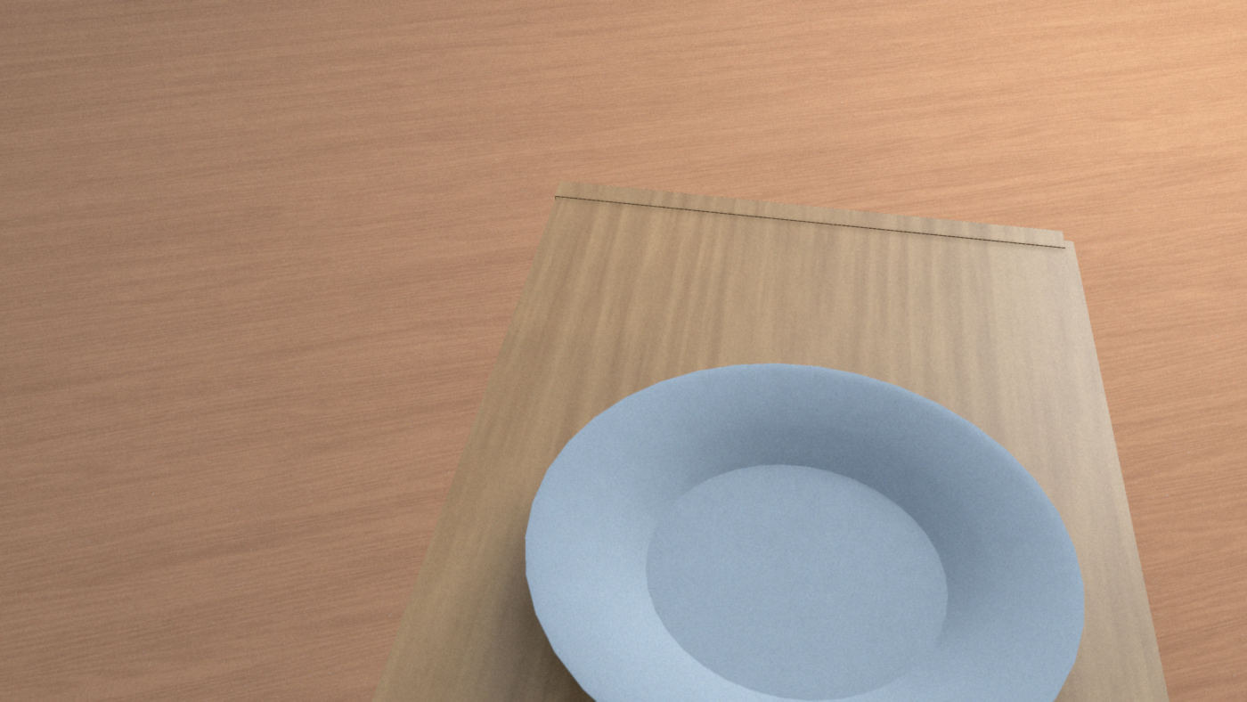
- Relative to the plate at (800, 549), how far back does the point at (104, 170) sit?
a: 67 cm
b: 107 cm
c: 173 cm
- b
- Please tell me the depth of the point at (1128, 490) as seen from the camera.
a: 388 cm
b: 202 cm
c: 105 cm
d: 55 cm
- c
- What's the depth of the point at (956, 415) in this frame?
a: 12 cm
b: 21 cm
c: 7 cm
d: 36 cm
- d
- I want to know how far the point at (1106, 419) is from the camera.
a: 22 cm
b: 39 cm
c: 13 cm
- b
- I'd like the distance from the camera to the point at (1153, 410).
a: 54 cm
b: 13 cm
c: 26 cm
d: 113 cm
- d
